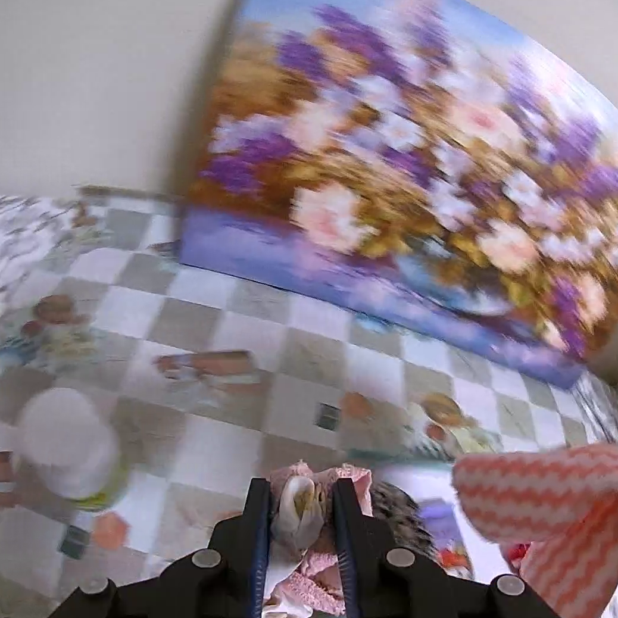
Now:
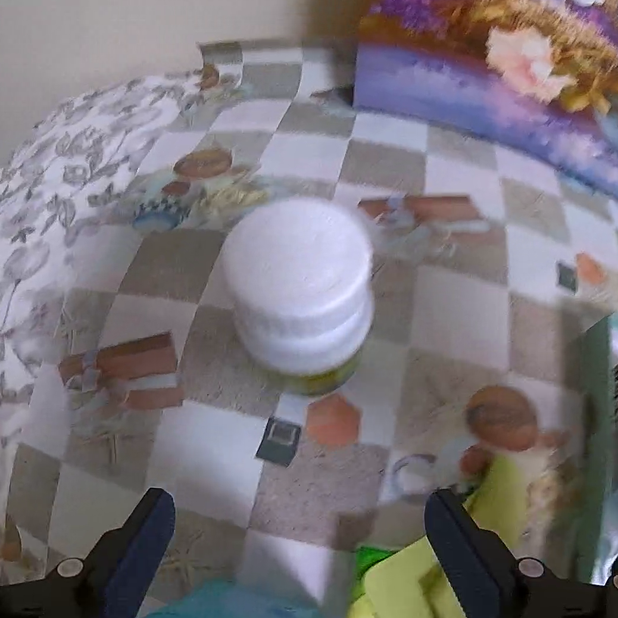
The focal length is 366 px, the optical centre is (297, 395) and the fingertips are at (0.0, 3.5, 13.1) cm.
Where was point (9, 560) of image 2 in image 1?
out of view
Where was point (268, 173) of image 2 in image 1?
[98, 326]
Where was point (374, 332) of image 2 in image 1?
[147, 467]
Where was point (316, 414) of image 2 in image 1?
[99, 524]
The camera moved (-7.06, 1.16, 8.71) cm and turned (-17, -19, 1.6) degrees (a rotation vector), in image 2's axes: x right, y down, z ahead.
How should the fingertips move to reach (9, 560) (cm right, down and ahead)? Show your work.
Same point in image 1: out of view, so can't triangulate
Depth ≈ 19.1 cm
Right of the camera ≈ -21.8 cm
Down from the camera ≈ 12.5 cm
From the fingertips = (right, down, depth) - fingertips = (-21.8, 12.5, 19.1) - (0.0, 3.5, 13.1) = (-21.8, 9.0, 6.0) cm
Is that point where the fingertips would close? no
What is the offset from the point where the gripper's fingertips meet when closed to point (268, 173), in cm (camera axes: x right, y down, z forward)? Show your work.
Same point in image 1: (98, 326)
Lens distortion: too large to triangulate
Depth ≈ 25.0 cm
Right of the camera ≈ -2.3 cm
Down from the camera ≈ -17.6 cm
From the fingertips = (right, down, depth) - fingertips = (-2.3, -17.6, 25.0) - (0.0, 3.5, 13.1) = (-2.3, -21.1, 11.9) cm
Is that point where the fingertips would close? no
